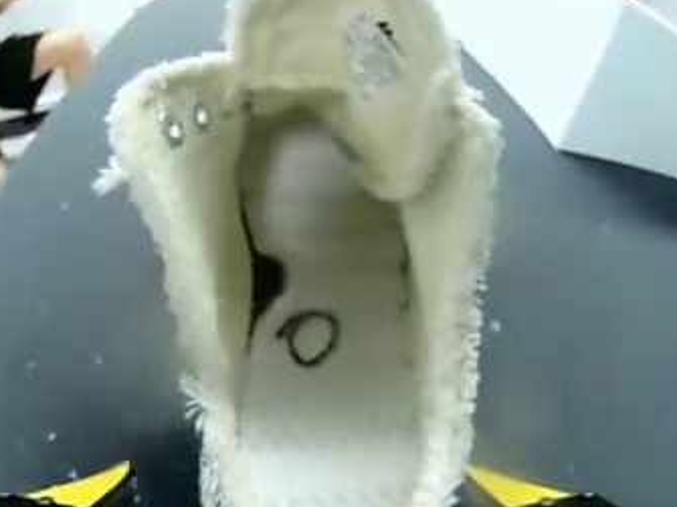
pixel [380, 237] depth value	7.8 in
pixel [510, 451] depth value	5.7 in
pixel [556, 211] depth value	10.0 in
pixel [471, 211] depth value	3.9 in
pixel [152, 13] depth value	17.2 in
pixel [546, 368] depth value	6.9 in
